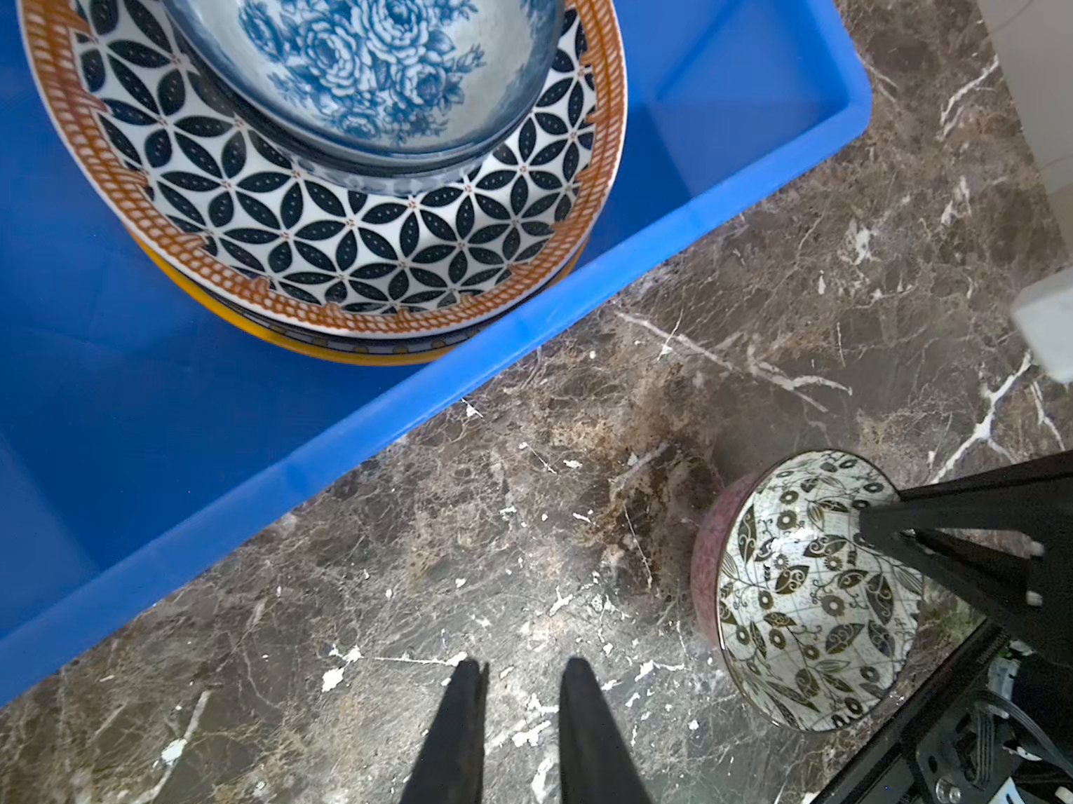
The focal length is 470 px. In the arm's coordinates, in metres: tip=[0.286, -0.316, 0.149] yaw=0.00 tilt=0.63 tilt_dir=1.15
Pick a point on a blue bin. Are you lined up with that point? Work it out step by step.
Blue bin: pixel (0, 365)
Where the gripper would land, going straight down: (432, 563)
Error right in the picture ≈ -0.165 m
Error up in the picture ≈ 0.079 m
Picture right, in the arm's axes = (cos(yaw), sin(yaw)) = (cos(0.00), sin(0.00)) = (1.000, 0.000)
Picture up, in the arm's axes = (-sin(yaw), cos(yaw)) = (0.000, 1.000)
Move = error right * picture right + error up * picture up = -0.165 * (1.000, 0.000) + 0.079 * (0.000, 1.000) = (-0.165, 0.079) m
Goal = tip + move = (0.286, -0.316) + (-0.165, 0.079) = (0.121, -0.237) m
Length of the move = sqrt((-0.165)^2 + 0.079^2) = 0.183 m
Lined up (within 0.02 m)? 0.183 >= 0.02, so no
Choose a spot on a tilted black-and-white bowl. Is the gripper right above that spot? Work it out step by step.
Tilted black-and-white bowl: pixel (808, 582)
Where the gripper would land, going straight down: (432, 563)
Error right in the picture ≈ 0.199 m
Error up in the picture ≈ -0.015 m
Picture right, in the arm's axes = (cos(yaw), sin(yaw)) = (cos(0.00), sin(0.00)) = (1.000, 0.000)
Picture up, in the arm's axes = (-sin(yaw), cos(yaw)) = (0.000, 1.000)
Move = error right * picture right + error up * picture up = 0.199 * (1.000, 0.000) + (-0.015) * (0.000, 1.000) = (0.199, -0.015) m
Goal = tip + move = (0.286, -0.316) + (0.199, -0.015) = (0.485, -0.331) m
Length of the move = sqrt(0.199^2 + (-0.015)^2) = 0.200 m
Lined up (within 0.02 m)? 0.200 >= 0.02, so no
